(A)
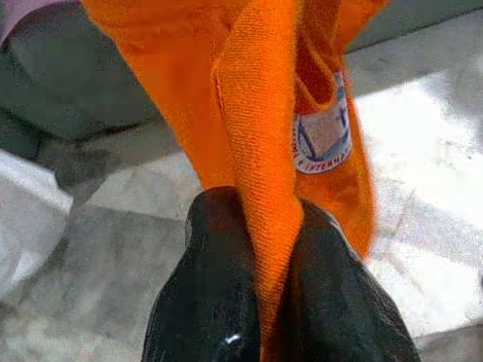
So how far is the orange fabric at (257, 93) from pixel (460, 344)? about 77.9 centimeters
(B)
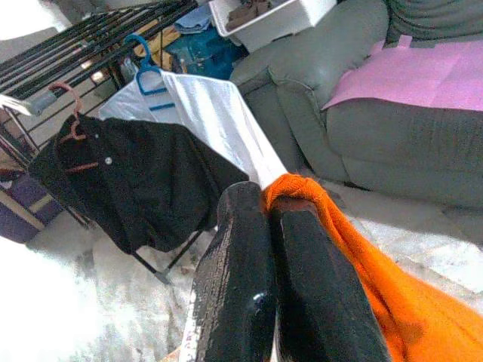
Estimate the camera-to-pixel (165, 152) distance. about 66.8 centimeters
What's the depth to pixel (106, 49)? about 72.6 centimeters
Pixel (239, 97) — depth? about 73.9 centimeters
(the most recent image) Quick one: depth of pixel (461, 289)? about 81.2 centimeters
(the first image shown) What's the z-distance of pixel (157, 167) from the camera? about 107.3 centimeters
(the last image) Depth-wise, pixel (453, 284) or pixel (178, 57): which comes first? pixel (453, 284)
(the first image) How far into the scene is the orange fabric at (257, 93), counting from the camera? about 7.3 centimeters
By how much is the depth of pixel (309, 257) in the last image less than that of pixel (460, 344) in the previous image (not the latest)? 63.6 centimeters
